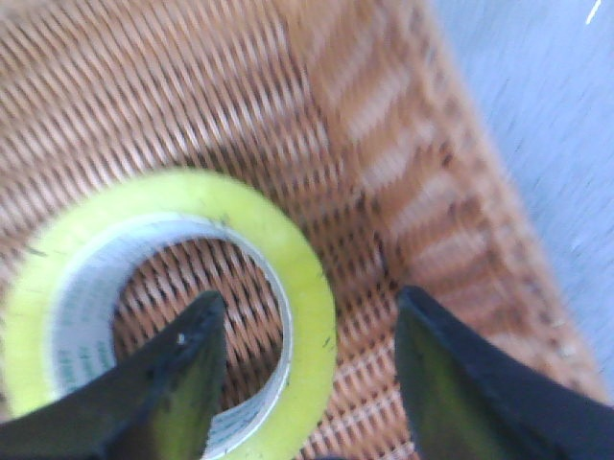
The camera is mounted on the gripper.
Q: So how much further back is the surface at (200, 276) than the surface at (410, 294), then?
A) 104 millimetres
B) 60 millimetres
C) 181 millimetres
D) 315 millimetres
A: A
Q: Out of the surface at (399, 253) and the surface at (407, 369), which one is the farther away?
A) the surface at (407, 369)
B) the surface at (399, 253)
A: B
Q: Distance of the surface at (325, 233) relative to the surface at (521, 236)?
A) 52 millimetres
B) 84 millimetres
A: B
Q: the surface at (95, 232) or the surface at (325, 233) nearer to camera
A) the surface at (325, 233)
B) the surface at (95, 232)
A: B
